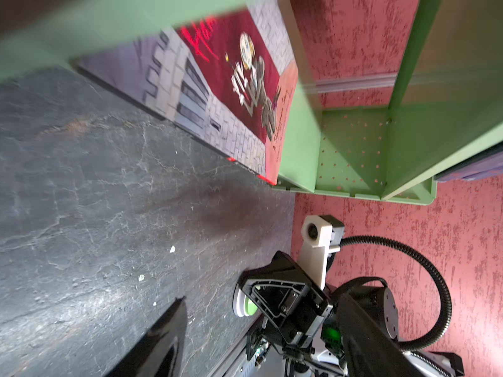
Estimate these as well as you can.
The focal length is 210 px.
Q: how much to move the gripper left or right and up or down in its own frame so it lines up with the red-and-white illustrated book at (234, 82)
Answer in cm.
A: 2.0 cm to the left, 8.2 cm up
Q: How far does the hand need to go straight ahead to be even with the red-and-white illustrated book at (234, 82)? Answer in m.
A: about 0.105 m
